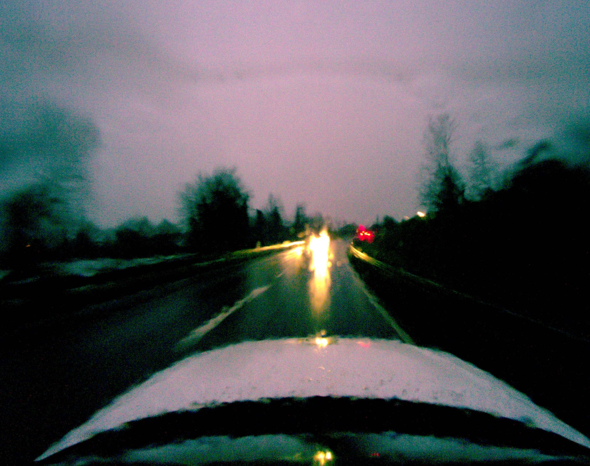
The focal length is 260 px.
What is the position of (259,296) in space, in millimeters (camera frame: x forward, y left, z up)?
(7222, 934, -1741)

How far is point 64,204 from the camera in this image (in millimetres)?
10586

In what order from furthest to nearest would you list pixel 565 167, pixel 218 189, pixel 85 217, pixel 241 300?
pixel 218 189
pixel 565 167
pixel 85 217
pixel 241 300

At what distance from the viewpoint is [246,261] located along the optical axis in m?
17.6

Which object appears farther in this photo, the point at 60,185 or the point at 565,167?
the point at 565,167

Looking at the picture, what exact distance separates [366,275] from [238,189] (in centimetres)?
1675

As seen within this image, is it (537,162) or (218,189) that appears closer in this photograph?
(537,162)

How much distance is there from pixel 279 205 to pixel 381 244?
54.0ft

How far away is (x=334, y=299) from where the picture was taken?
6.45 metres

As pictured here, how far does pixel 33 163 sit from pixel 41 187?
0.88 metres

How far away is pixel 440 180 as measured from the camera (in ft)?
79.1

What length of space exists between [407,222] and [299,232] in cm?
2729

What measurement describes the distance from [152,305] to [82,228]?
5942 mm

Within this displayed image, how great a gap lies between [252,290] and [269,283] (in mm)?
1092

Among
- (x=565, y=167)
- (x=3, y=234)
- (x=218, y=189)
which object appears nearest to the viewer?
(x=565, y=167)

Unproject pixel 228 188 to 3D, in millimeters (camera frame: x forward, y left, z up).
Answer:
(24687, 6013, 4014)

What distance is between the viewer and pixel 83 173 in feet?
34.0

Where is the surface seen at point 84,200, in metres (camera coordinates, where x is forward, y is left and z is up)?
(9.85, 7.40, 1.12)

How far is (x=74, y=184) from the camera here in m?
10.3

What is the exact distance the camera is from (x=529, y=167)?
12985 millimetres

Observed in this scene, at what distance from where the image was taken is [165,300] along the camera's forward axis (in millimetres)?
6825

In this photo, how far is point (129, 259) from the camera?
2605 cm

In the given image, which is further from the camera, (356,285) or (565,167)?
(565,167)
